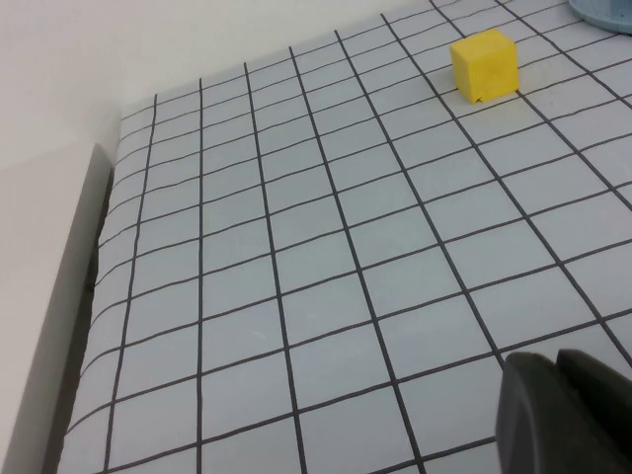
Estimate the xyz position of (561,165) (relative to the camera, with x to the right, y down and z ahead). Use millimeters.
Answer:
(144, -46, 358)

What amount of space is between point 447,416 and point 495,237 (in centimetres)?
11.3

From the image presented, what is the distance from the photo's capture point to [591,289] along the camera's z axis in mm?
283

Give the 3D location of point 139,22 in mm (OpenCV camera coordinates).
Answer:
(-166, -206, 564)

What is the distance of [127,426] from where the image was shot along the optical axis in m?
0.301

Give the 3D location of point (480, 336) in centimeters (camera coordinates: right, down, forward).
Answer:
(7.5, 4.4, 28.1)

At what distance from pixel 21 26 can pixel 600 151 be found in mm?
492

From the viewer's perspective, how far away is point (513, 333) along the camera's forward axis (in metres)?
0.276

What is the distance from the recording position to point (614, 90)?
402mm

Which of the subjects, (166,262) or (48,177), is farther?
(48,177)

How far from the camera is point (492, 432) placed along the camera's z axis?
24.4cm

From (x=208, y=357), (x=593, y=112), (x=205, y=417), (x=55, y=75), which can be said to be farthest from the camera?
(x=55, y=75)

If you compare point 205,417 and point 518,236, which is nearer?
point 205,417

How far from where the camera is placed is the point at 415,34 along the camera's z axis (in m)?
0.558

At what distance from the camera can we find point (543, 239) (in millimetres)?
317

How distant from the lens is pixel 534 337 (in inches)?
10.70

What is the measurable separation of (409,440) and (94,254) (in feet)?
1.180

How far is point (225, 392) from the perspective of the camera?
299 mm

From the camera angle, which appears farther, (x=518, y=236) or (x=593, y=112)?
(x=593, y=112)

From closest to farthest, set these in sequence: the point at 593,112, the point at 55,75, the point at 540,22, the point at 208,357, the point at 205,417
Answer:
1. the point at 205,417
2. the point at 208,357
3. the point at 593,112
4. the point at 540,22
5. the point at 55,75

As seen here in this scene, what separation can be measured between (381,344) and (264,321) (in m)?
0.070

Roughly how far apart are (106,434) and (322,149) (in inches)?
9.70

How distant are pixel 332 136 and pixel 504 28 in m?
0.190
